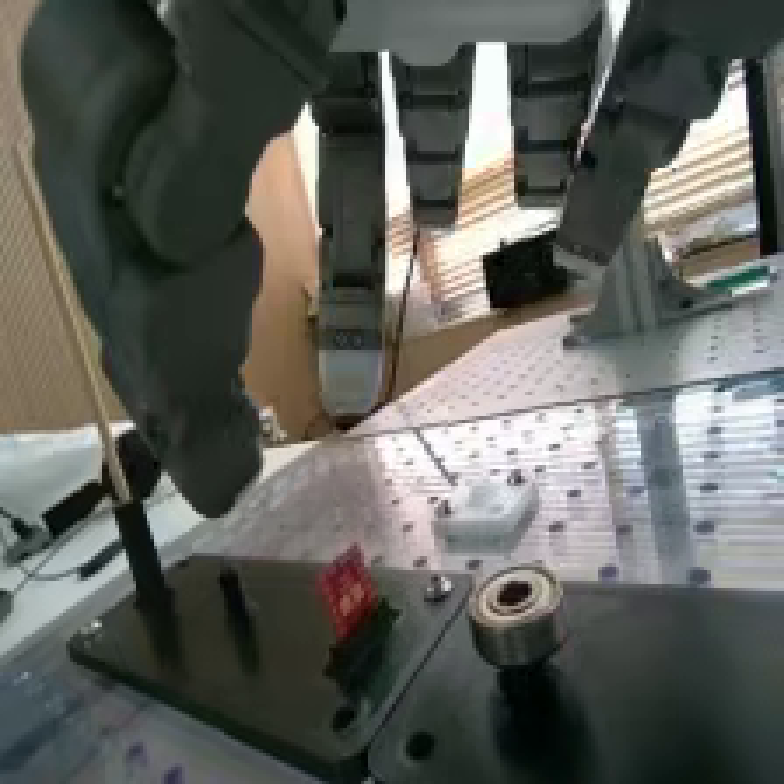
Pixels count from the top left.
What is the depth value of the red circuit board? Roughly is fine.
6 in
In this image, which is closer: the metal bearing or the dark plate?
the metal bearing
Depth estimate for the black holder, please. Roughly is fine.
6 in
